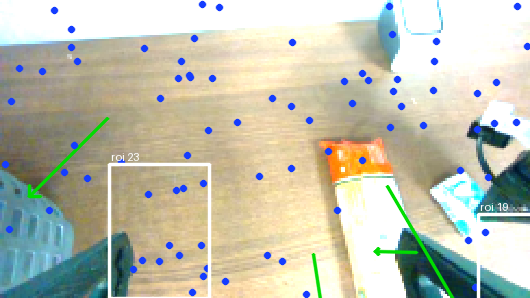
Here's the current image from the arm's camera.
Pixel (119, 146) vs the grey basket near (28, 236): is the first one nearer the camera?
no
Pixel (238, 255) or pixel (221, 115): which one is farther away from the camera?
pixel (221, 115)
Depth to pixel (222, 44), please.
489 mm
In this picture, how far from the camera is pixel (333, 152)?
384 mm
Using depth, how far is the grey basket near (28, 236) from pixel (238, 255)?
214 mm
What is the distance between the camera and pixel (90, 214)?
349 mm
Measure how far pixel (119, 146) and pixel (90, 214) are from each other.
99 mm
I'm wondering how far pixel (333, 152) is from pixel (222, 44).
282 mm
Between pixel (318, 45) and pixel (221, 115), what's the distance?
235 mm
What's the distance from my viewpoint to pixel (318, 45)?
505 mm
